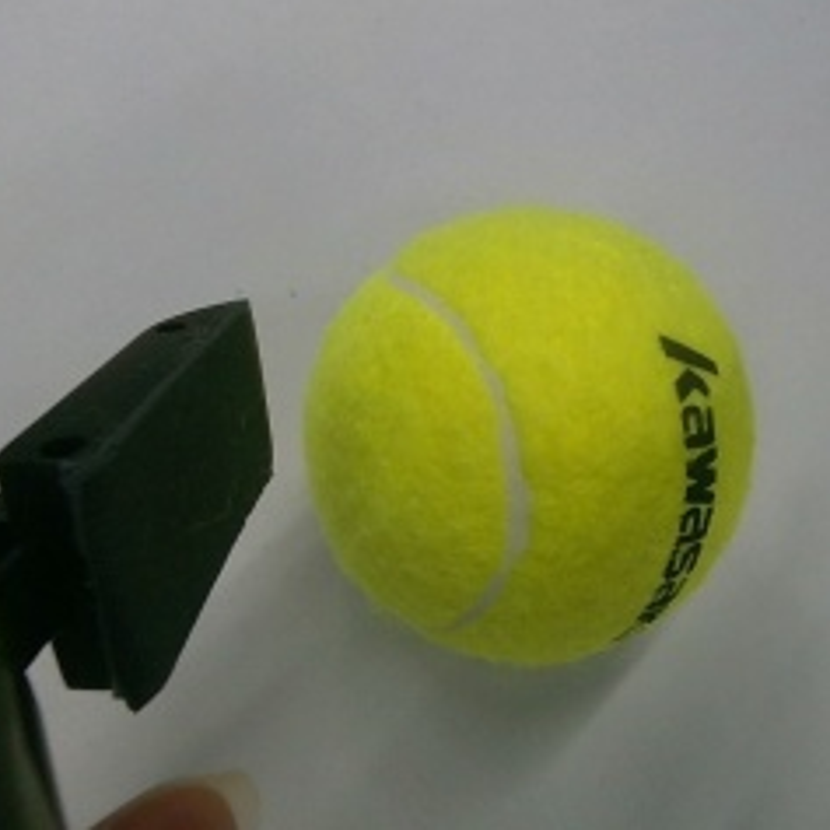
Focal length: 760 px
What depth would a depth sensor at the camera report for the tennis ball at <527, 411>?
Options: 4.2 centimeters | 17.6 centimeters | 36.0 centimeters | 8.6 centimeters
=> 8.6 centimeters
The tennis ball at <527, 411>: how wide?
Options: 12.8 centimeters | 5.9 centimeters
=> 5.9 centimeters
